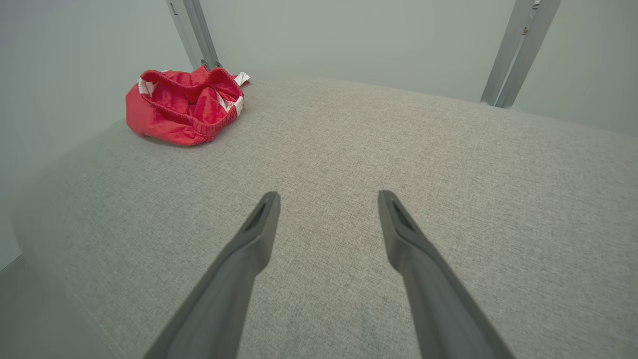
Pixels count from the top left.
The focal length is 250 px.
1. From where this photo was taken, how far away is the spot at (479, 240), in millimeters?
197 millimeters.
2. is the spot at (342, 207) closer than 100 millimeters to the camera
No.
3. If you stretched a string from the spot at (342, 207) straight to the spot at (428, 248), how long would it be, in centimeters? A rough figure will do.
16 centimeters.
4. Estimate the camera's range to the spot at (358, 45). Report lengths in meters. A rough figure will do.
0.69 meters.
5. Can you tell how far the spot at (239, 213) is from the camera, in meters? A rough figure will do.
0.24 meters.
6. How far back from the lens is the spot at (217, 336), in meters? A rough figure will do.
0.06 meters.
